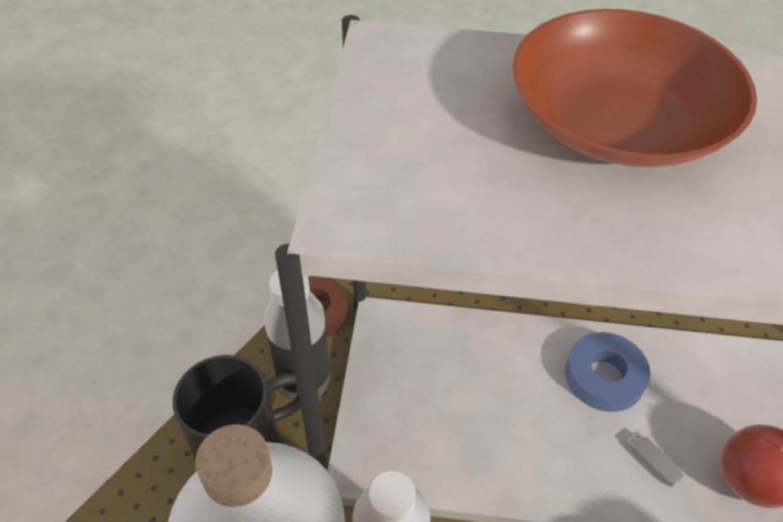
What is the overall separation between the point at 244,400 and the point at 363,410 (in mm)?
105

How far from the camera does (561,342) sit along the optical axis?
0.698 m

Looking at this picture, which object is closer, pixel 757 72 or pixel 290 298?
pixel 290 298

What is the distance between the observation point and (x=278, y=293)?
56.6 centimetres

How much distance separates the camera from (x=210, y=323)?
58.73 inches

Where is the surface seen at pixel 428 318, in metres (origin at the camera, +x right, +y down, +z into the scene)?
(0.036, 0.055, 0.713)

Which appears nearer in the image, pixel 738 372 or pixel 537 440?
pixel 537 440

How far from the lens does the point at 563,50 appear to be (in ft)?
1.462

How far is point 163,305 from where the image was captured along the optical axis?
59.76 inches

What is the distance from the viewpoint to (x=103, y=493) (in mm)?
617

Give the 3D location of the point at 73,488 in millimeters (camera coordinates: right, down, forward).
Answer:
(-545, 391, 1273)

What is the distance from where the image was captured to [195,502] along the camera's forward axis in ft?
1.100

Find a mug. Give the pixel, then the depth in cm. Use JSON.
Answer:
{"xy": [228, 399], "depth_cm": 65.0}

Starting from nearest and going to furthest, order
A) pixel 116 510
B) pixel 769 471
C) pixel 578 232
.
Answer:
pixel 578 232 → pixel 769 471 → pixel 116 510

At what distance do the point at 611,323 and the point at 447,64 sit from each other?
1.171ft

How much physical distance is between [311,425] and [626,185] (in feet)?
0.827

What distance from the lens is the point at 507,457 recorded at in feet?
2.050

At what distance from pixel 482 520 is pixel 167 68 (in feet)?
5.665
